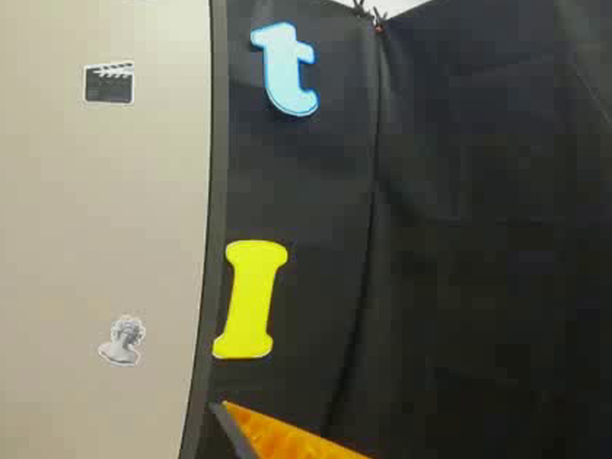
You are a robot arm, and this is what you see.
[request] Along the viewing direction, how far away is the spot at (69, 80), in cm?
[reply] Around 37.4 centimetres
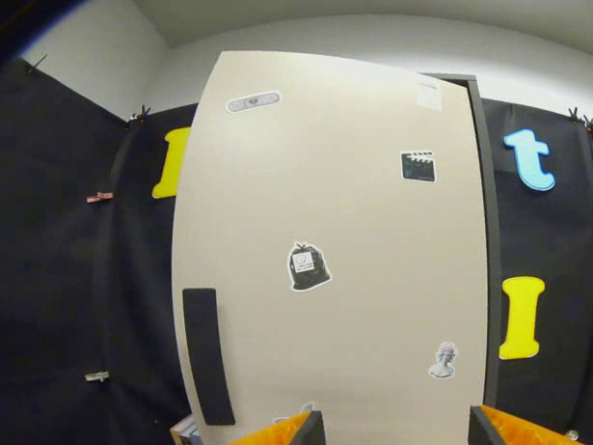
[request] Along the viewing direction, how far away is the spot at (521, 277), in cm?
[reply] Around 77.5 centimetres
